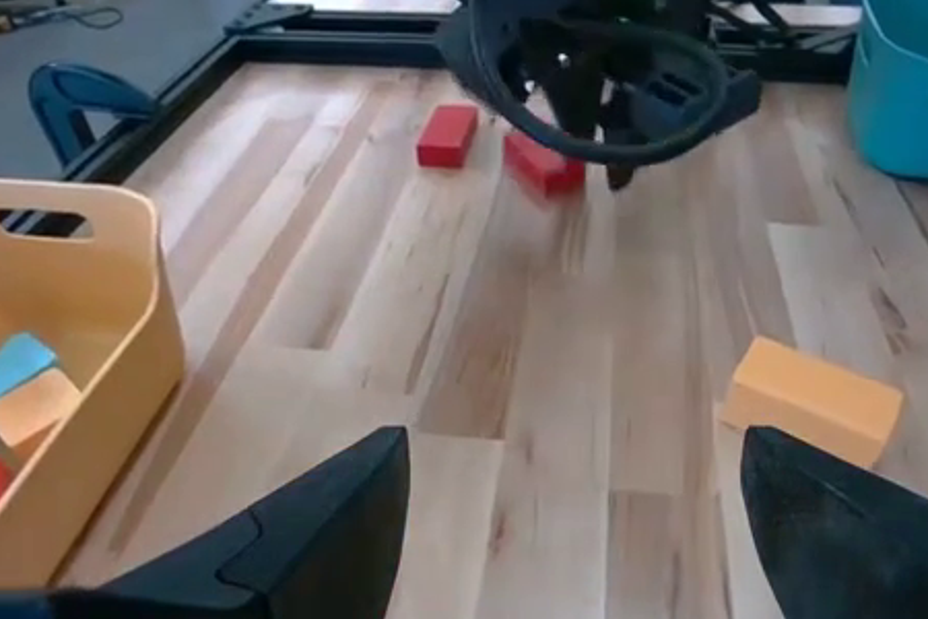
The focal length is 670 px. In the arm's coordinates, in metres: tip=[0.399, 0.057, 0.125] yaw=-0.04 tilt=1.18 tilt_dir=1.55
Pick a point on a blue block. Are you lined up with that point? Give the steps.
Blue block: at (25, 357)
Going straight down, the gripper lands: below the image
Error right in the image ~ -0.215 m
Error up in the image ~ 0.126 m
Image right, in the arm's axes = (cos(yaw), sin(yaw)) = (cos(-0.04), sin(-0.04)) = (0.999, -0.040)
Image up, in the arm's axes = (-sin(yaw), cos(yaw)) = (0.040, 0.999)
Move = error right * image right + error up * image up = -0.215 * (0.999, -0.040) + 0.126 * (0.040, 0.999) = (-0.210, 0.134) m
Goal = tip + move = (0.399, 0.057) + (-0.210, 0.134) = (0.189, 0.191) m
Distance to move = sqrt((-0.210)**2 + 0.134**2) = 0.249 m
Lined up (within 0.02 m)? 0.249 >= 0.02, so no
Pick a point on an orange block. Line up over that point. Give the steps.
Orange block: at (794, 393)
Going straight down, the gripper lands: below the image
Error right in the image ~ 0.092 m
Error up in the image ~ 0.112 m
Image right, in the arm's axes = (cos(yaw), sin(yaw)) = (cos(-0.04), sin(-0.04)) = (0.999, -0.040)
Image up, in the arm's axes = (-sin(yaw), cos(yaw)) = (0.040, 0.999)
Move = error right * image right + error up * image up = 0.092 * (0.999, -0.040) + 0.112 * (0.040, 0.999) = (0.096, 0.108) m
Goal = tip + move = (0.399, 0.057) + (0.096, 0.108) = (0.495, 0.165) m
Distance to move = sqrt(0.096**2 + 0.108**2) = 0.144 m
Already lined up (within 0.02 m)? 0.144 >= 0.02, so no
